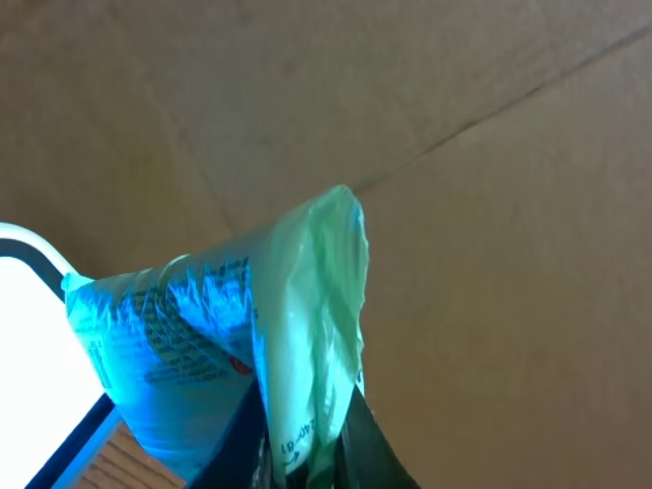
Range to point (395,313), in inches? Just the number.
10.1
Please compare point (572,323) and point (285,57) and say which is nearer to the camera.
point (285,57)
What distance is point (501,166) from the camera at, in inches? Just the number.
8.8
